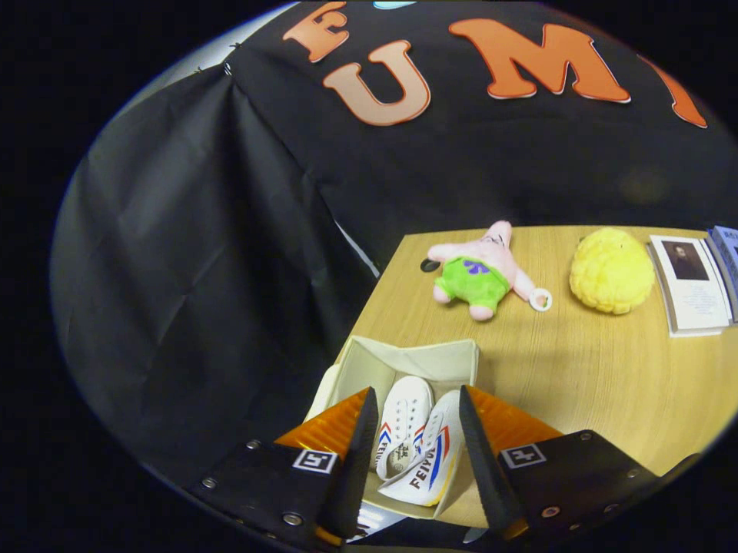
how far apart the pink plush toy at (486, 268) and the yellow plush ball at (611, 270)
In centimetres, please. Straight line: 25.8 centimetres.
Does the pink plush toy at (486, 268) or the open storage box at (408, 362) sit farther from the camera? It's the pink plush toy.
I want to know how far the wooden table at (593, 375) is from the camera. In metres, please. It's about 0.270 metres away.
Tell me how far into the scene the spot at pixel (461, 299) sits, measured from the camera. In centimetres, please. 57.1 centimetres.
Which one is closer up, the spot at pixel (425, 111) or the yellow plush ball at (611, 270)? the yellow plush ball at (611, 270)
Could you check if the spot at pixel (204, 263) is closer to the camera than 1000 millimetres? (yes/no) Yes.
